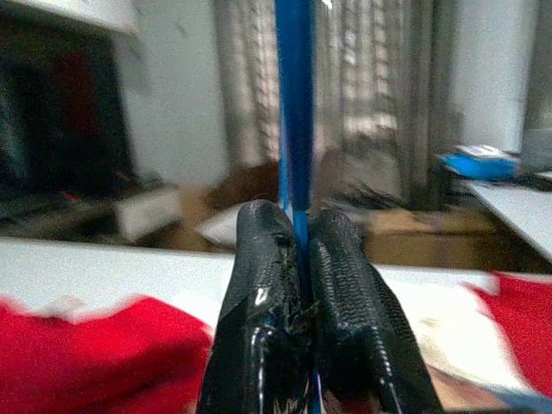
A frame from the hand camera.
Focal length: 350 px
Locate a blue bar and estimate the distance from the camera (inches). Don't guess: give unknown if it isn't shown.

(293, 103), 2.7 inches

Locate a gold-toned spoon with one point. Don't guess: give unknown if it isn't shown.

unknown

